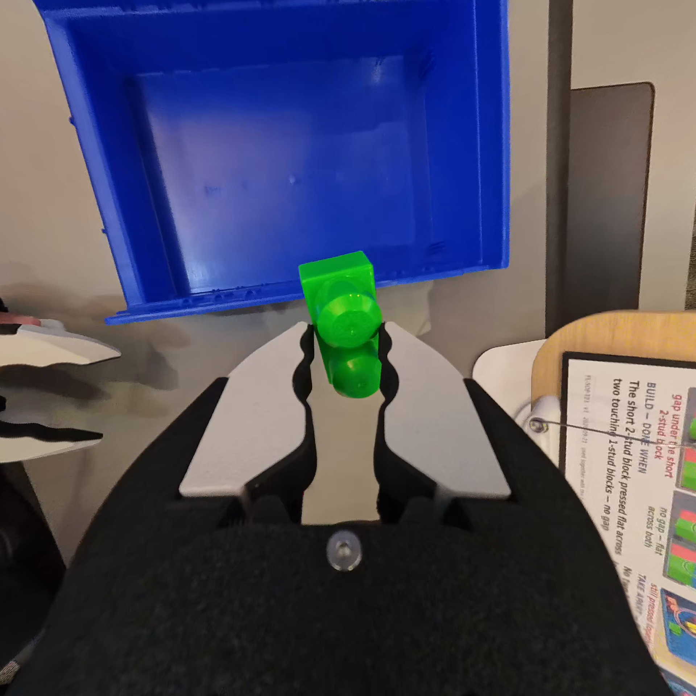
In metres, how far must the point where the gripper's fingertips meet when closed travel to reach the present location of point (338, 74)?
0.264

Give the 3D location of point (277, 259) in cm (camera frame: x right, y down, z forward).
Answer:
(-6.9, -8.7, 28.7)

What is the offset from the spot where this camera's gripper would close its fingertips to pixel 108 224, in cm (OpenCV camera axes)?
(-18.2, -8.4, 7.9)

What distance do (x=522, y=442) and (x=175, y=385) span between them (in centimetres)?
31.8

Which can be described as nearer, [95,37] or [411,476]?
[411,476]

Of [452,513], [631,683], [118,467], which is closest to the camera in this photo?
[631,683]

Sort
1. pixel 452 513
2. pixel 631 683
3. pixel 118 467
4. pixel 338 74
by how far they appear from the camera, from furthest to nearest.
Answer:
pixel 118 467 → pixel 338 74 → pixel 452 513 → pixel 631 683

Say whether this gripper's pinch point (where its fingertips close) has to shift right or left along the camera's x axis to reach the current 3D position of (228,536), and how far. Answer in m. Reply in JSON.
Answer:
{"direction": "left", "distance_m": 0.020}

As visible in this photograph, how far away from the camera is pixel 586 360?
0.609 feet

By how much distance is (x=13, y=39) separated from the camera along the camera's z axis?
0.761 ft

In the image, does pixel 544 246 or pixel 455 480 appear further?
pixel 544 246

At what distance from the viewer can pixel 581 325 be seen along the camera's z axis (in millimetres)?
188

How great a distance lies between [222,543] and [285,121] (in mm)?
322

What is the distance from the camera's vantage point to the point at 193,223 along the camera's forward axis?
0.893ft

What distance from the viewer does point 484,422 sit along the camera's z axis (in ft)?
0.257

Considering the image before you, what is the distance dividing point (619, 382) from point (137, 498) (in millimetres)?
238

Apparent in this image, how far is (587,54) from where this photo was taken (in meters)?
0.284

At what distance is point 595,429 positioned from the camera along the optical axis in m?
0.191

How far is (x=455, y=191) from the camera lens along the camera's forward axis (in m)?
0.252

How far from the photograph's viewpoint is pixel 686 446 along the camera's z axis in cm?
16.1

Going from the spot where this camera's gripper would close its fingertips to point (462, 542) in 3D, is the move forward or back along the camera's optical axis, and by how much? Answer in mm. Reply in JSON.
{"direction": "back", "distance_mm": 93}

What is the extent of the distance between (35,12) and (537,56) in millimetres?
431

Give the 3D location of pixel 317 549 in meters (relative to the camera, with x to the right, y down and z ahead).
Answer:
(-0.005, 0.034, 0.049)

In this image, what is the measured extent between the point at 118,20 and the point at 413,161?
24.0 centimetres

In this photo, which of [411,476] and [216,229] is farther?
[216,229]

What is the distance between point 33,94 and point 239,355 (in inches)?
10.58

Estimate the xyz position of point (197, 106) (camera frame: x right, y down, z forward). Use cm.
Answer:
(-13.1, -21.0, 25.4)
